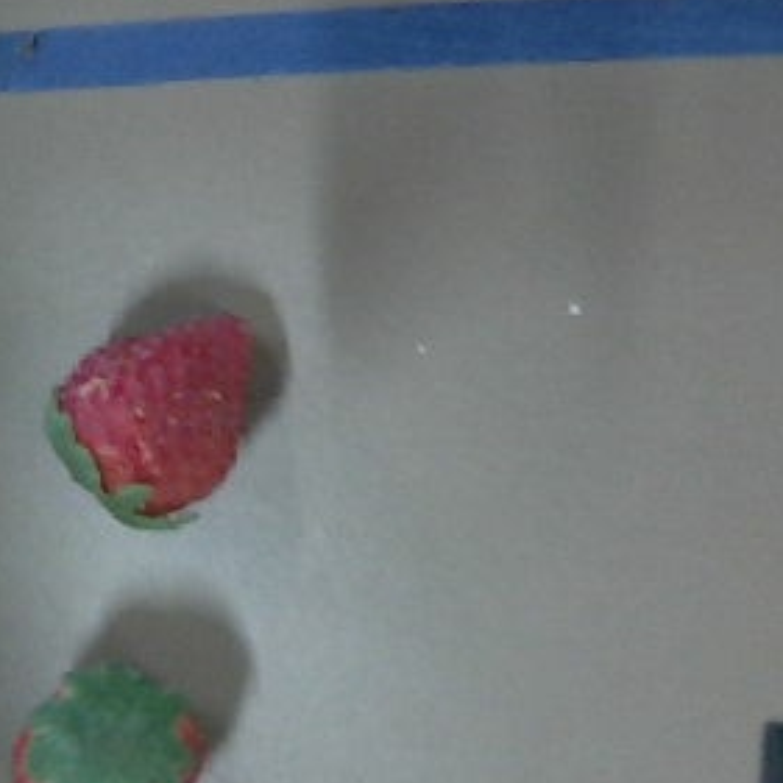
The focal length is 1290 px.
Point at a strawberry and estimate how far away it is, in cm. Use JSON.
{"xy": [149, 416], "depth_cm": 19.4}
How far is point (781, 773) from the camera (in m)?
0.14
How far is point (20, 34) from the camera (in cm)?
21.2
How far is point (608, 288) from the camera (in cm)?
20.4
